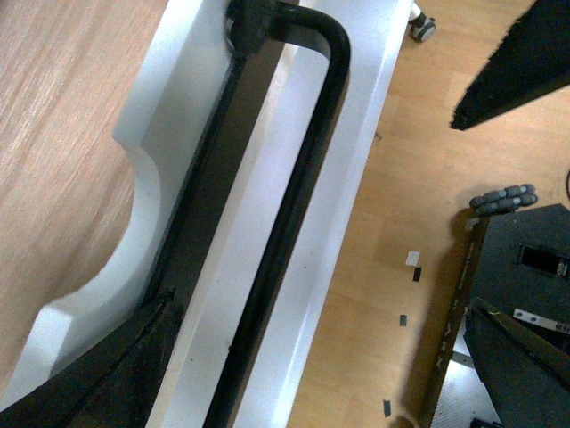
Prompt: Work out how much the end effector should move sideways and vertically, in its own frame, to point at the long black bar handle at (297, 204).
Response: 0.5 cm to the left, 2.4 cm up

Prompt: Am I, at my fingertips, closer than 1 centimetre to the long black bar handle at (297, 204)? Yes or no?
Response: no

